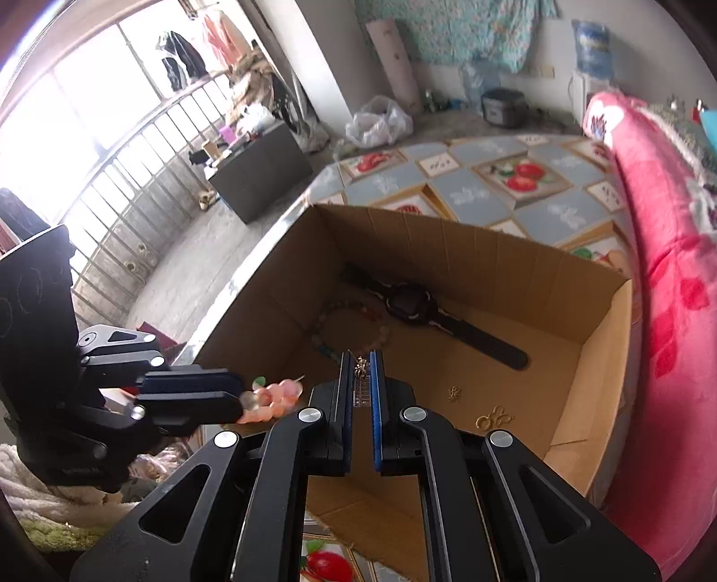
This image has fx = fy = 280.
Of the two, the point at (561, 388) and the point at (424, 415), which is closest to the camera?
The point at (424, 415), it seems.
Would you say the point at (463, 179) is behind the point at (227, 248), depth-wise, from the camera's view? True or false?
False.
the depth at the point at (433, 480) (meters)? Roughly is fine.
Roughly 0.05 m from the viewpoint.
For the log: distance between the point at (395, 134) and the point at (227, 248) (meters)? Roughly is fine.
I get 1.21 m.
